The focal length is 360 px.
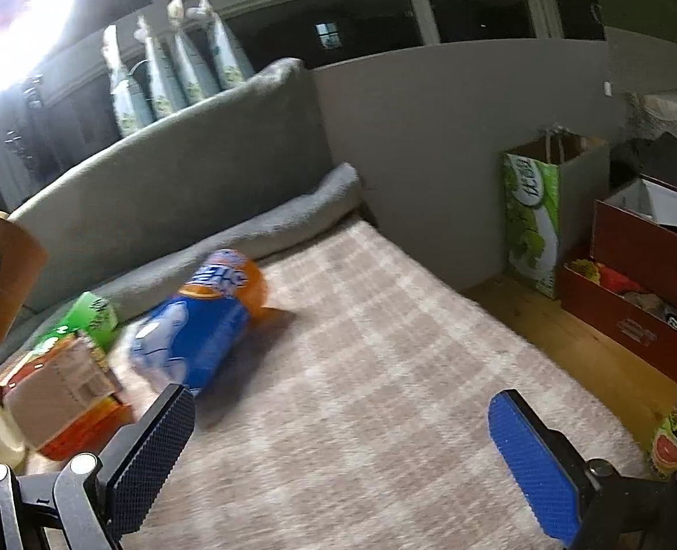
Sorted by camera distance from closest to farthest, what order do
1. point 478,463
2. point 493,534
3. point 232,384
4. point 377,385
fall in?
point 493,534 → point 478,463 → point 377,385 → point 232,384

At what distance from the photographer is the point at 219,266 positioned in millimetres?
275

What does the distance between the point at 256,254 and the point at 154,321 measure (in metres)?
0.170

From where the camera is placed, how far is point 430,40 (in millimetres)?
1107

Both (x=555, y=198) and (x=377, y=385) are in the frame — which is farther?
(x=555, y=198)

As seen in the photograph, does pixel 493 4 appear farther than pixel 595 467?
Yes

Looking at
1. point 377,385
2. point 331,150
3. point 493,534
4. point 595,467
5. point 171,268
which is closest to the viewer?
point 595,467

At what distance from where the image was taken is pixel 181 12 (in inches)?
16.30

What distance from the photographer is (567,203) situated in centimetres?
44.7

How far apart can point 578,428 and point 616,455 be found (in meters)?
0.027

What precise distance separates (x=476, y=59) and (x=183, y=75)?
0.460 metres

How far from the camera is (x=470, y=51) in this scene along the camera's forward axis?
1.393ft

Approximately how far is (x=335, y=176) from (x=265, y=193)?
93 mm

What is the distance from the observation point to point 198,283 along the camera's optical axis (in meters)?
0.259

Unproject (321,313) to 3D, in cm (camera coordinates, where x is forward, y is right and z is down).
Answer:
(28.6, -1.4, 3.1)

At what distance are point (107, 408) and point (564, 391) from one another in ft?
1.005

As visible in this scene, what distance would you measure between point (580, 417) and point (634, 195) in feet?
1.769

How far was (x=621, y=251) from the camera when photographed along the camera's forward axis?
1.313ft

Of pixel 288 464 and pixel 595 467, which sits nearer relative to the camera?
pixel 595 467

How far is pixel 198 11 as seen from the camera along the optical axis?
1.428 ft

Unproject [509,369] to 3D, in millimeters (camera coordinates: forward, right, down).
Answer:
(179, 97, 52)

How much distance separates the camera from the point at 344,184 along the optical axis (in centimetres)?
38.4

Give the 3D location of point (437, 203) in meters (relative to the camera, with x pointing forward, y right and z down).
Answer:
(0.518, 0.151, -0.110)
